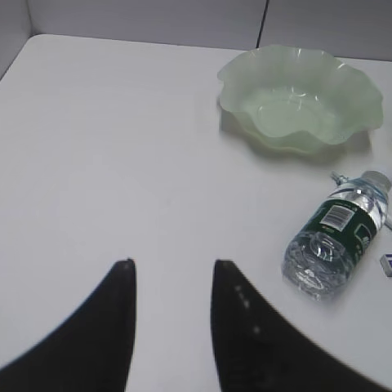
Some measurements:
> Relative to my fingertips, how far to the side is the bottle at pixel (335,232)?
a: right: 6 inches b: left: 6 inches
a
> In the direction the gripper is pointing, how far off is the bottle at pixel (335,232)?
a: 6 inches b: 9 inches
b
